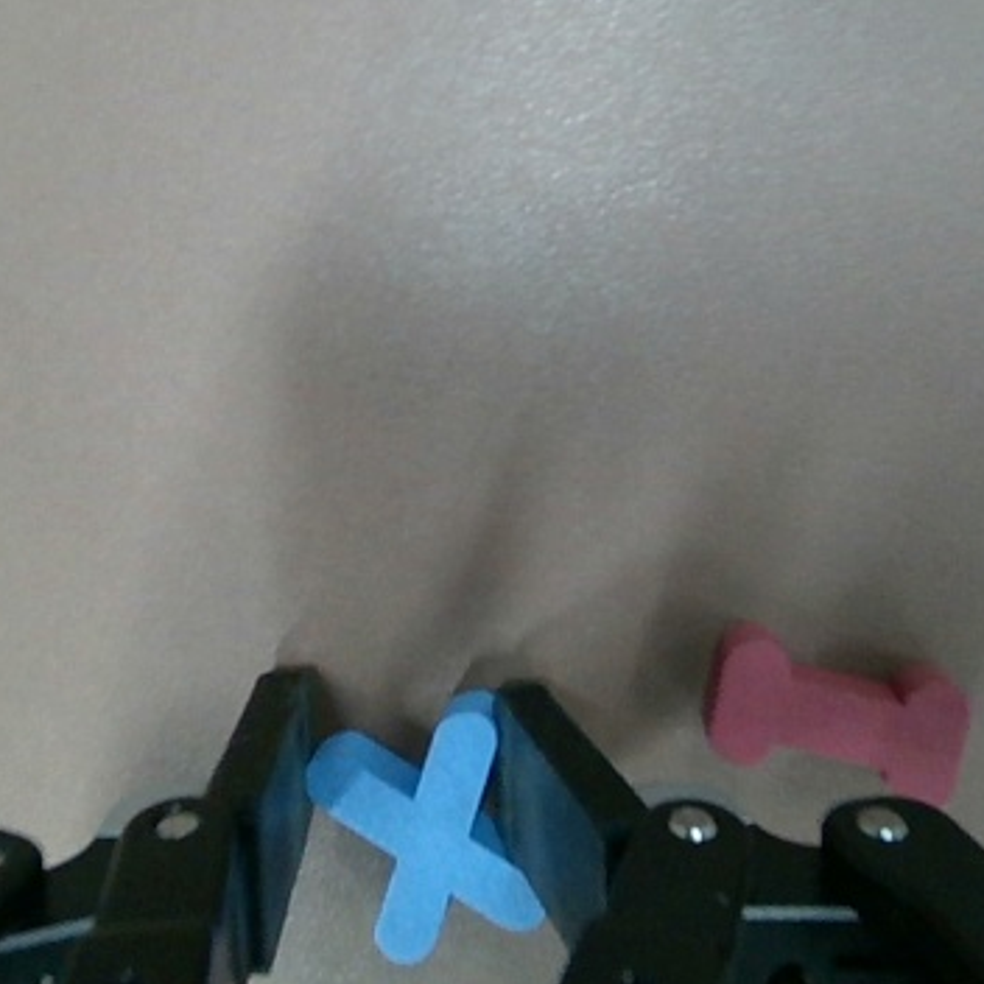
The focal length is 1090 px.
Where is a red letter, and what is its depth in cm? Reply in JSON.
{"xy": [840, 714], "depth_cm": 14.1}
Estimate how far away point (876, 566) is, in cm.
14.6
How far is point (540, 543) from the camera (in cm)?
15.0
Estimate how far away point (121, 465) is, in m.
0.155
